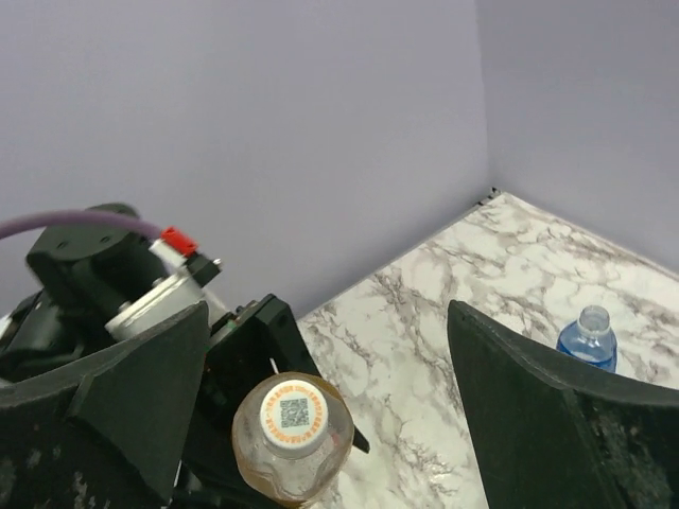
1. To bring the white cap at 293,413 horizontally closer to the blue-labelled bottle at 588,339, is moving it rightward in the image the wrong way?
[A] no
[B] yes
[A] no
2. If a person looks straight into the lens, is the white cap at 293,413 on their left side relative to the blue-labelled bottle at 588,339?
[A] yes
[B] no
[B] no
